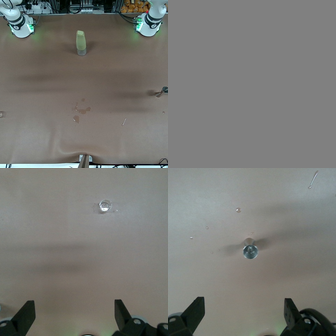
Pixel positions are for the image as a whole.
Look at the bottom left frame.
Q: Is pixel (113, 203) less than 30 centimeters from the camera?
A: no
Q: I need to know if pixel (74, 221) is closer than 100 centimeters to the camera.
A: yes
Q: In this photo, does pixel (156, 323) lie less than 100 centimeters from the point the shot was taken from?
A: yes
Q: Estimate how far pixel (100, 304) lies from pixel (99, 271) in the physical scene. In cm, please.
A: 17.2 centimeters
